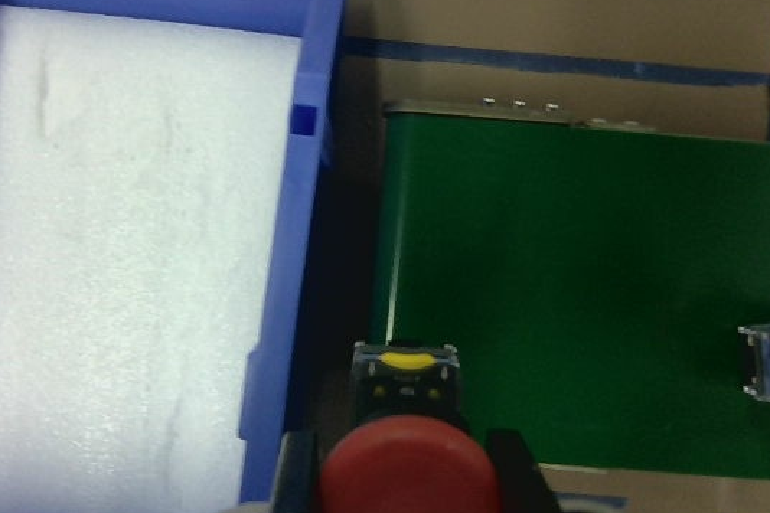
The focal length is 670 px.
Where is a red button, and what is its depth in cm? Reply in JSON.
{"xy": [407, 483], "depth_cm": 14.2}
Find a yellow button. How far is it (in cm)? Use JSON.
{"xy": [407, 362], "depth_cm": 18.4}
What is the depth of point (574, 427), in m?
0.29
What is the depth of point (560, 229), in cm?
28.5
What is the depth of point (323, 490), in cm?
14.4
